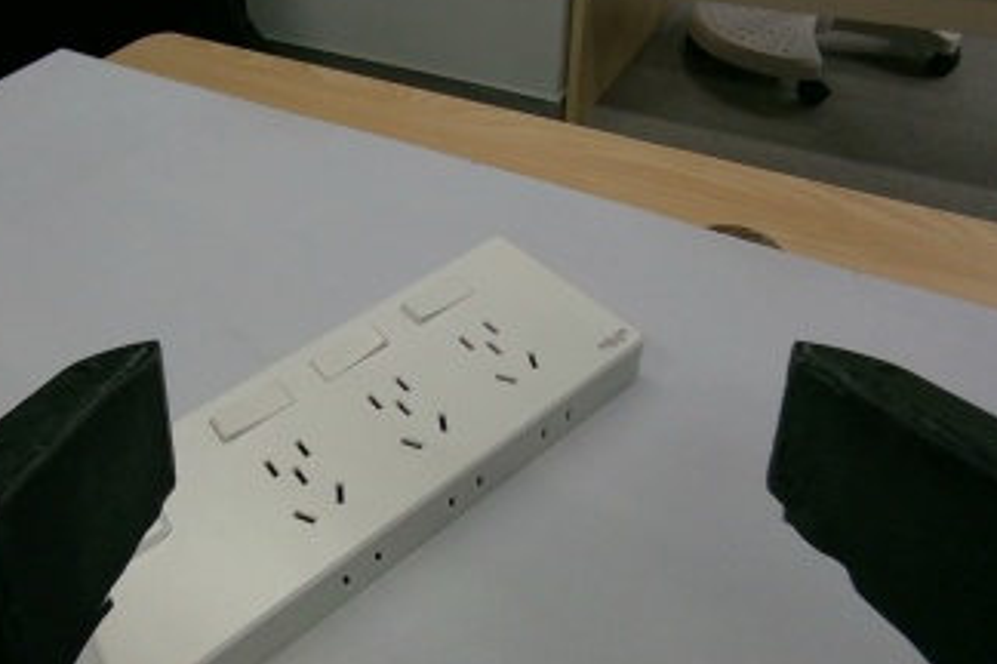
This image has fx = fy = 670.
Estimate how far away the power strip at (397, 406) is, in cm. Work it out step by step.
True span ≈ 21.0 cm
Endpoints: (96, 640), (560, 280)
Span in pixels = √((560 − 96)² + (640 − 280)²) = 587 px
Distance = focal length × true span ÷ span in pixels = 670 × 21.0 ÷ 587 = 24.0 cm
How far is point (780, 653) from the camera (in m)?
0.198
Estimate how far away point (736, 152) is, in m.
1.444
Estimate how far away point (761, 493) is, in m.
0.235
